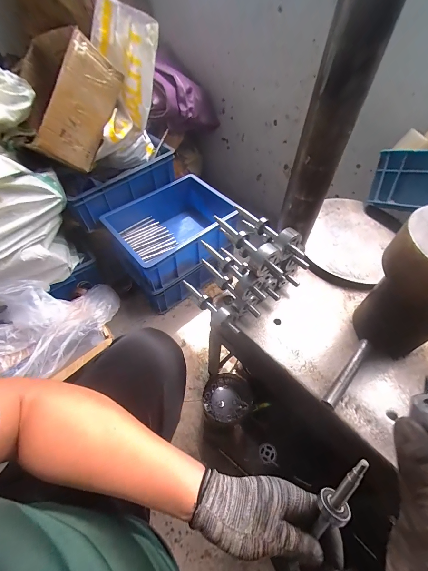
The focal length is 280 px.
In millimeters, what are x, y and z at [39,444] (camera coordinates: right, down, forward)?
(-201, 183, 317)

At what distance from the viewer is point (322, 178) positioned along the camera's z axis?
0.420 meters

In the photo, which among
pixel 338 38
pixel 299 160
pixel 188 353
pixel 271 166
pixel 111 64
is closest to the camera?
pixel 338 38

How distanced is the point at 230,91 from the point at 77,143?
66.9 cm

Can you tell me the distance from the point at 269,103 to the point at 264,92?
0.130ft

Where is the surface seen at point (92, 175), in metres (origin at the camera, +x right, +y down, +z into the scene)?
(-0.409, -0.372, 0.932)

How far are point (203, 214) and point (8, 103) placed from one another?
0.650m

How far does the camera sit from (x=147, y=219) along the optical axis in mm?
1016

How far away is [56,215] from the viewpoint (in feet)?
2.704

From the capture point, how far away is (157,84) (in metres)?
0.917

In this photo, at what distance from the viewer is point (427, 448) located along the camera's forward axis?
0.595 ft

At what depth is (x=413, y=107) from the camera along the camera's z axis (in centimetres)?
77.0

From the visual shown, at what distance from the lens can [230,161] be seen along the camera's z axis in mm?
1257

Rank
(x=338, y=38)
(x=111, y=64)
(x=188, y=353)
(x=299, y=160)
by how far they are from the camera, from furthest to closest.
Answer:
(x=188, y=353)
(x=111, y=64)
(x=299, y=160)
(x=338, y=38)

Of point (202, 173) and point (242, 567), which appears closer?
point (242, 567)

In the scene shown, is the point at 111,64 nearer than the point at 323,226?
No

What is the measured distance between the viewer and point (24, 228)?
761 mm

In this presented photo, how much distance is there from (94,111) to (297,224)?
2.065ft

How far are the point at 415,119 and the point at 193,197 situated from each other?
734 millimetres

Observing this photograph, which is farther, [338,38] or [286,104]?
[286,104]

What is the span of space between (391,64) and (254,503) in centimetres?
95.5

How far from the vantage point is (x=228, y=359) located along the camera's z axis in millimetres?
877

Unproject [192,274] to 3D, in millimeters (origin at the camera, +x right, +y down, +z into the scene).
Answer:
(-76, -39, 993)
